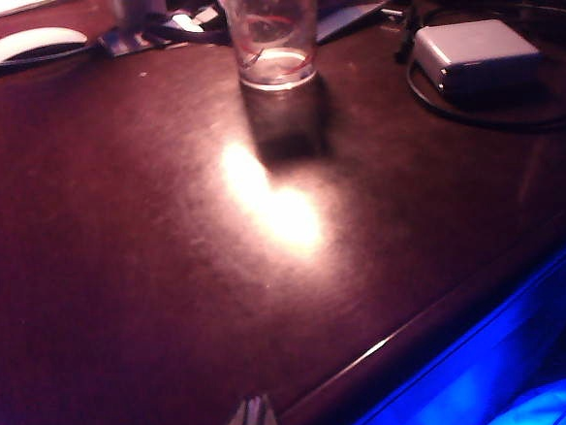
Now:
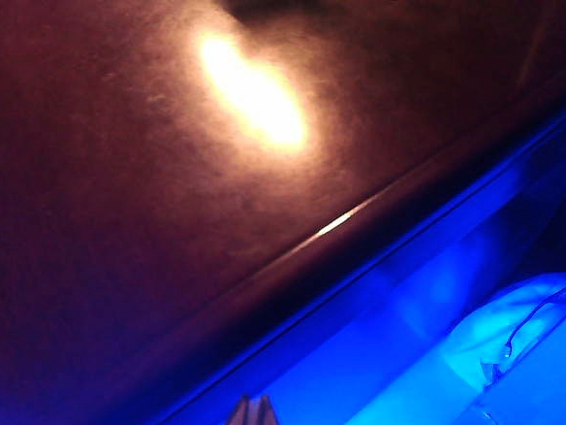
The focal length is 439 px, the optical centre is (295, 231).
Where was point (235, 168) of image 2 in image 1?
[265, 308]
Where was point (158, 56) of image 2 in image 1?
[200, 202]
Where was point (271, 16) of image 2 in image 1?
[296, 166]
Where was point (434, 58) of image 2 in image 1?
[436, 207]
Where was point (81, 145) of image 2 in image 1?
[133, 284]
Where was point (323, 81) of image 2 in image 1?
[339, 226]
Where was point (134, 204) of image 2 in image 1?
[176, 342]
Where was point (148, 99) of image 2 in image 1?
[191, 242]
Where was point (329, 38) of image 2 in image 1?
[344, 186]
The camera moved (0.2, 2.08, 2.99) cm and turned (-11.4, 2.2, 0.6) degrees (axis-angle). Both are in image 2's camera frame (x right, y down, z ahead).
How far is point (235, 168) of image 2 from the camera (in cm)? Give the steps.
In image 1: (265, 308)
Lens distortion: small
With the camera's turn undone = (265, 308) rotated by (11.4, -2.2, -0.6) degrees = (249, 220)
Parallax in y = 220 - 168 = 52 px
Pixels from centre = 220 - 231 = -11 px
Depth = (focal length · move down - pixels from centre · move ahead) / parallax = (439 · 2.08 - (-11) · 2.99) / 52 = (913.12 - (-32.89)) / 52 = 946.01 / 52 = 18.2 cm
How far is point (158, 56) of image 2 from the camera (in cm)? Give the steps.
In image 1: (200, 202)
Lens distortion: small
With the camera's turn undone = (200, 202) rotated by (11.4, -2.2, -0.6) degrees = (178, 112)
Parallax in y = 112 - 56 = 56 px
Pixels from centre = 112 - 231 = -119 px
Depth = (focal length · move down - pixels from centre · move ahead) / parallax = (439 · 2.08 - (-119) · 2.99) / 56 = (913.12 - (-355.81)) / 56 = 1268.93 / 56 = 22.7 cm
